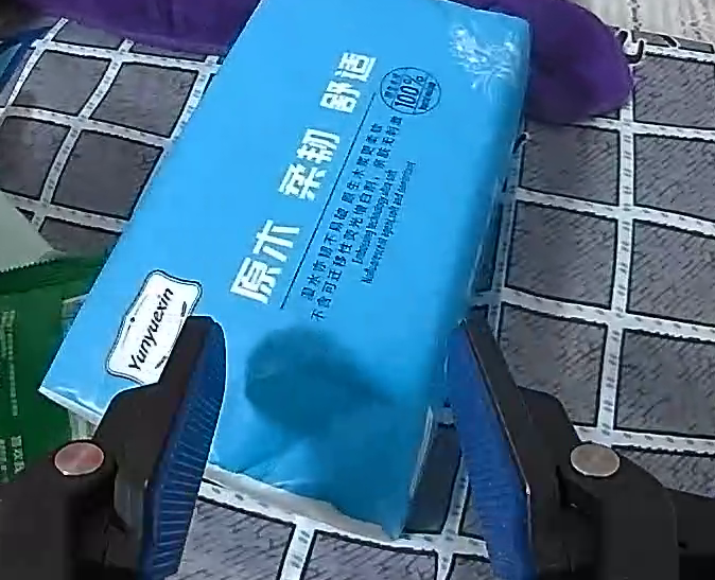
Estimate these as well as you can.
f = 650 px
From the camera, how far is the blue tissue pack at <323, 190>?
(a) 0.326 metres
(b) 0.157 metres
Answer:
b
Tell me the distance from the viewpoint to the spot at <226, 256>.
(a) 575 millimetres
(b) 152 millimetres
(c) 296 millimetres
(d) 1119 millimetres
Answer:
b
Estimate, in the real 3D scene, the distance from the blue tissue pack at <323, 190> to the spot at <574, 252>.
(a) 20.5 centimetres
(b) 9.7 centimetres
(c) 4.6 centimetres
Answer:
b
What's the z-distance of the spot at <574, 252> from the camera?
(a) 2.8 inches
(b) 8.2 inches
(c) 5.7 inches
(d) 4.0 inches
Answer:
b
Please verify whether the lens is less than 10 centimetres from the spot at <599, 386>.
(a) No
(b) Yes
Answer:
a
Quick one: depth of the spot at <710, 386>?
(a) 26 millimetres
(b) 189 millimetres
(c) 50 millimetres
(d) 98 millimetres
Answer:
b
